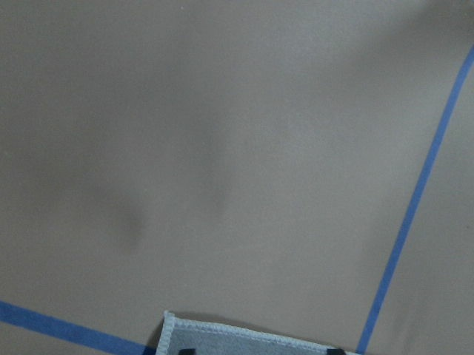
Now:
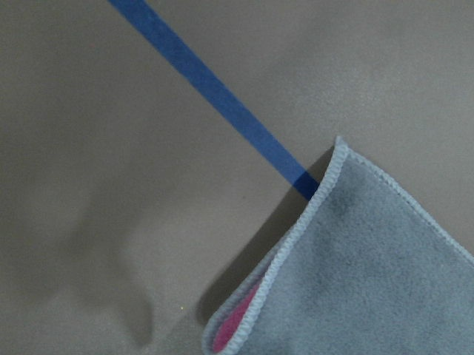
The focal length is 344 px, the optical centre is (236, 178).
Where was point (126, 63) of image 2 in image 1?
out of view
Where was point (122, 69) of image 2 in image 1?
out of view
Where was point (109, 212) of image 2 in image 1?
out of view
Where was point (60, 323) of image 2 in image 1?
out of view
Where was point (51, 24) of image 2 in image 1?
out of view
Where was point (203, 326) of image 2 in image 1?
out of view
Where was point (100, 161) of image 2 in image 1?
out of view
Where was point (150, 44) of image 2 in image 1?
out of view
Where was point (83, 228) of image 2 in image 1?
out of view
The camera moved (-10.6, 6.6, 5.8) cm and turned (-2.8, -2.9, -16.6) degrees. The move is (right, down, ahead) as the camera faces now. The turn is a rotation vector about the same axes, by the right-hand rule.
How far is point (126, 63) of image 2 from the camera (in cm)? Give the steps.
Same point in image 1: out of view, so can't triangulate
Depth by eye ~ 14.0 cm
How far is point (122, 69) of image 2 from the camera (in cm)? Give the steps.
Same point in image 1: out of view, so can't triangulate
Depth by eye ~ 14.0 cm
